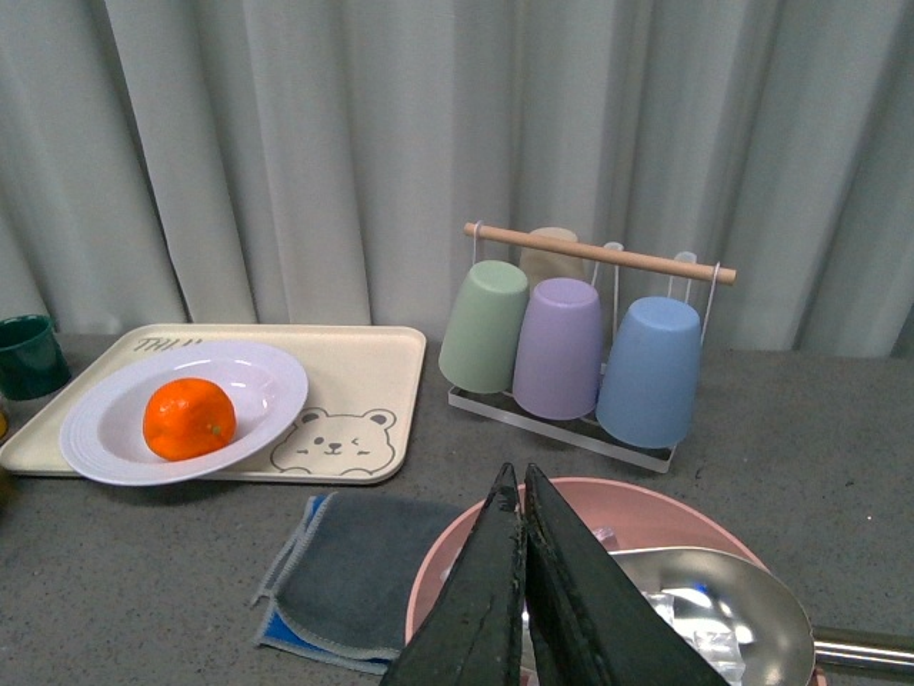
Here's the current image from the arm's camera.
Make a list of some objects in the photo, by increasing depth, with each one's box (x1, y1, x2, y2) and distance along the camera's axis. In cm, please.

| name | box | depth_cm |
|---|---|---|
| metal ladle | [610, 547, 914, 686] | 27.3 |
| pink bowl | [406, 477, 764, 642] | 35.9 |
| dark gray cloth | [258, 492, 461, 673] | 39.8 |
| blue cup | [596, 297, 701, 449] | 44.6 |
| purple cup | [513, 277, 603, 420] | 47.9 |
| orange fruit | [143, 377, 237, 462] | 49.4 |
| green cup | [438, 260, 528, 393] | 51.4 |
| white plate | [60, 342, 308, 486] | 52.3 |
| cup drying rack | [448, 222, 737, 473] | 53.7 |
| beige cup | [518, 227, 587, 293] | 57.4 |
| beige bear tray | [0, 324, 426, 484] | 57.6 |
| green cup | [0, 314, 71, 400] | 62.0 |

